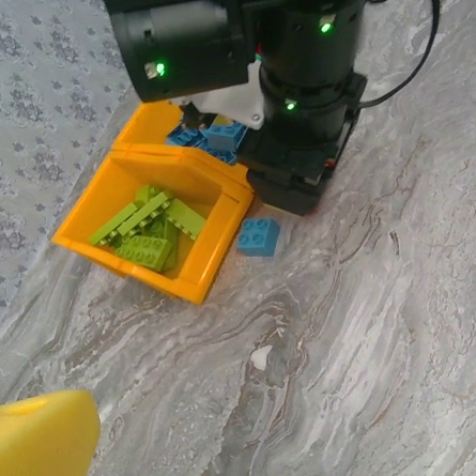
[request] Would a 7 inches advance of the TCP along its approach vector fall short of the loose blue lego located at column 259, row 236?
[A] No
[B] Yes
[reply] [B]
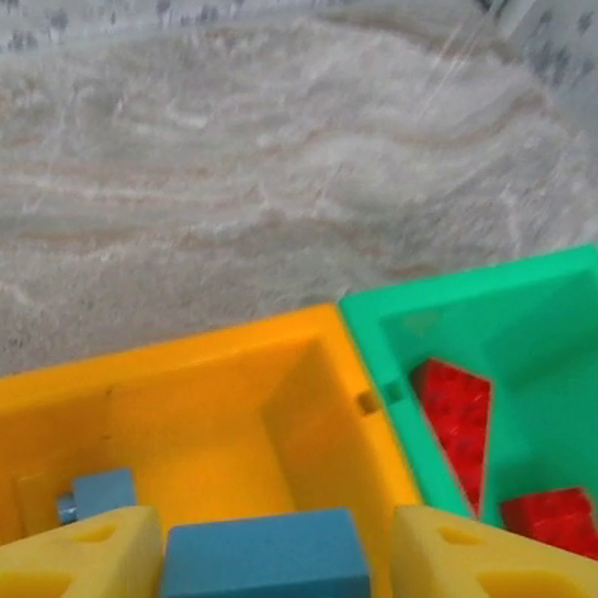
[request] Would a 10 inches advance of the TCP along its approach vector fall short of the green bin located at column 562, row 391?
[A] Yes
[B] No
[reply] [B]
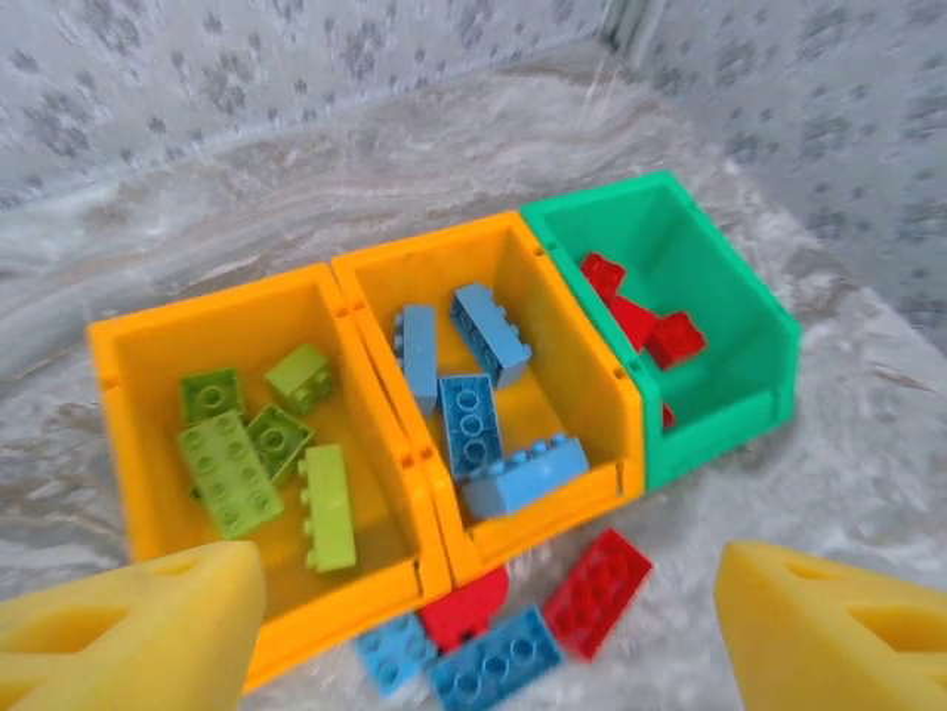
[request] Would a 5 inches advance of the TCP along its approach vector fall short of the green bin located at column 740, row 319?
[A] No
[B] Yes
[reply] [B]
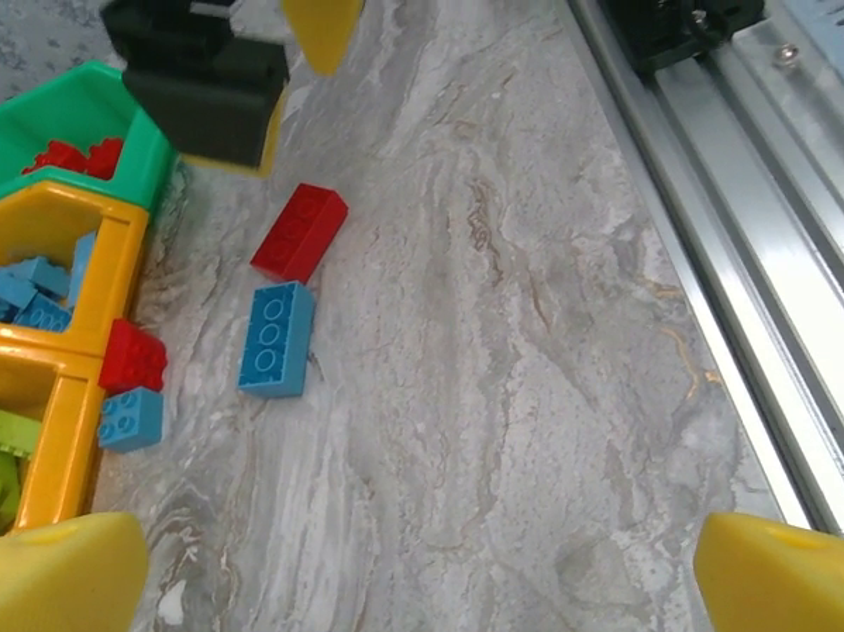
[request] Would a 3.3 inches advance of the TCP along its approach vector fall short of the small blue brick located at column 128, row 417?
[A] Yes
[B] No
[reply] [A]
